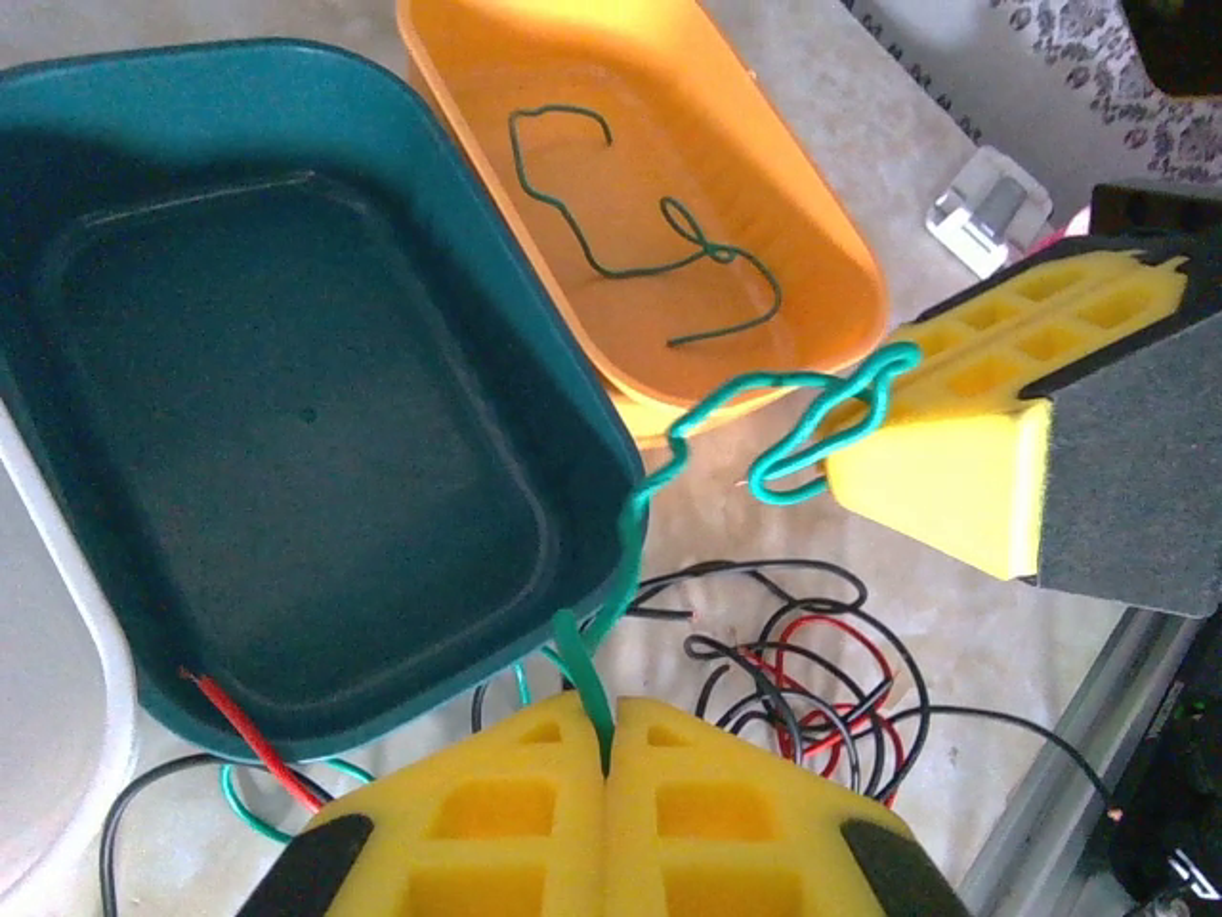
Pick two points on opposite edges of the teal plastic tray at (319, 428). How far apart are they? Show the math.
True size ~ 16.3 cm
Edge pixels: (43, 473), (520, 252)
Size in pixels = sqrt((520 - 43)**2 + (473 - 252)**2) = 526 px
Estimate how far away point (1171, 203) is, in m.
0.150
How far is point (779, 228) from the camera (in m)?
0.377
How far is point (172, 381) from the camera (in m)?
0.278
